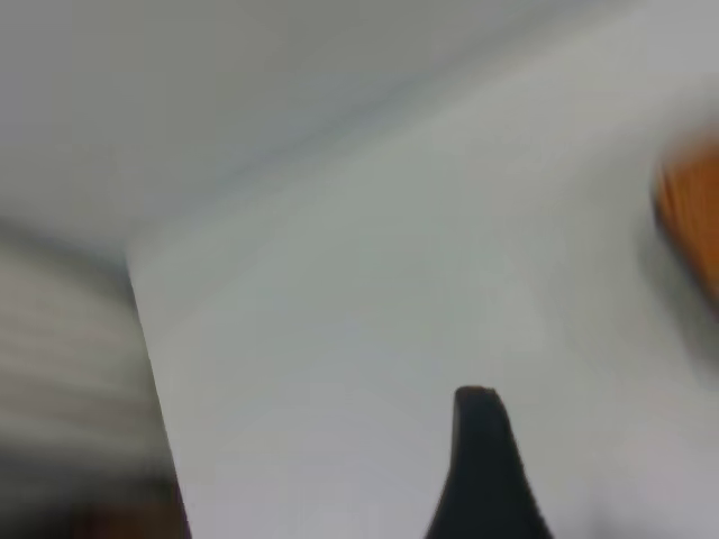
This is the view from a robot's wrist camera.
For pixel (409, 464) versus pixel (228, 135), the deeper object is pixel (228, 135).
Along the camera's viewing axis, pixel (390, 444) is 61cm out.
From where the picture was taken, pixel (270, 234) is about 74cm away.
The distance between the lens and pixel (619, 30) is 68cm.
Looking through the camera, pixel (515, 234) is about 64cm away.
